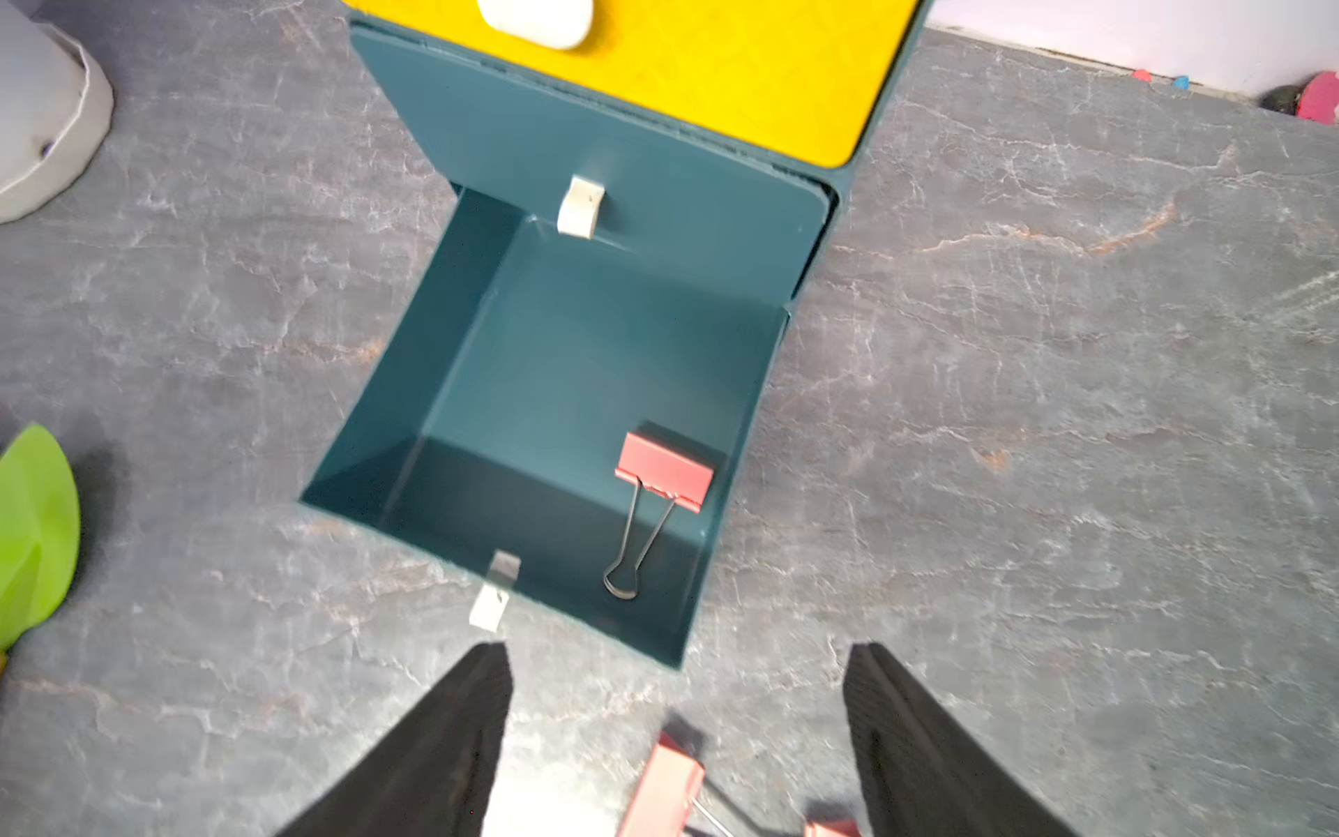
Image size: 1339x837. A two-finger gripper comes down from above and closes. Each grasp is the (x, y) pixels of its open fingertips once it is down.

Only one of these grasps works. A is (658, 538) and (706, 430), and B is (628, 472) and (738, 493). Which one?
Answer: A

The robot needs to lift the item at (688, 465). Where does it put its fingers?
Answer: [[648, 514], [679, 435]]

